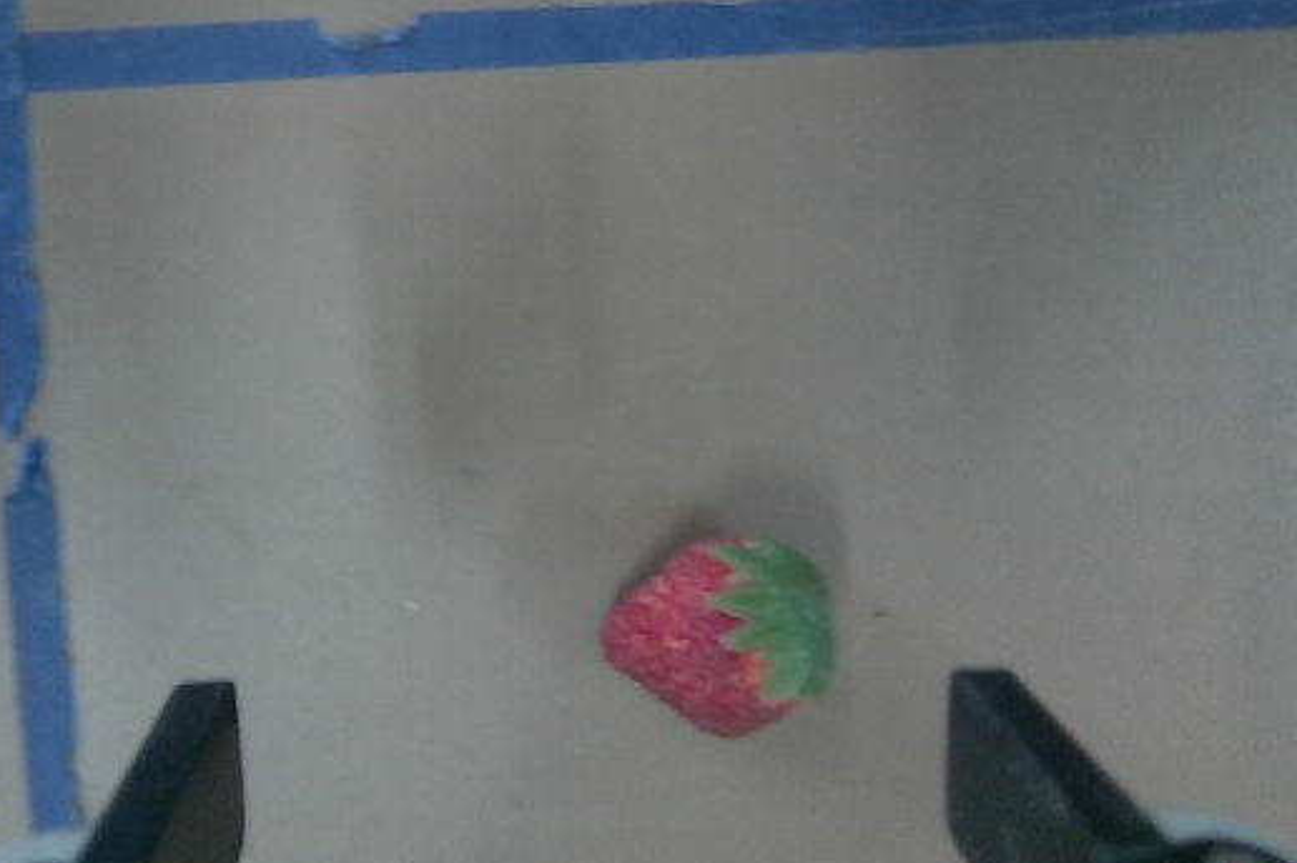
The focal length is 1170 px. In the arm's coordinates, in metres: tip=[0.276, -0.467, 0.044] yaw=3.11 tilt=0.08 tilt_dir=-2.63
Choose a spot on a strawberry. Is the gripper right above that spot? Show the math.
Strawberry: at (726, 635)
Going straight down, the gripper lands at: (548, 584)
Gap right in the picture ~ 0.025 m
Gap up in the picture ~ -0.001 m
Picture right, in the arm's axes = (cos(yaw), sin(yaw)) = (cos(3.11), sin(3.11)) = (-1.000, 0.032)
Picture up, in the arm's axes = (-sin(yaw), cos(yaw)) = (-0.032, -1.000)
Move = gap right * picture right + gap up * picture up = 0.025 * (-1.000, 0.032) + (-0.001) * (-0.032, -1.000) = (-0.025, 0.002) m
New position = tip + move = (0.276, -0.467) + (-0.025, 0.002) = (0.251, -0.465) m
Length of the move = sqrt((-0.025)**2 + 0.002**2) = 0.025 m
Lined up (within 0.02 m)? 0.025 >= 0.02, so no
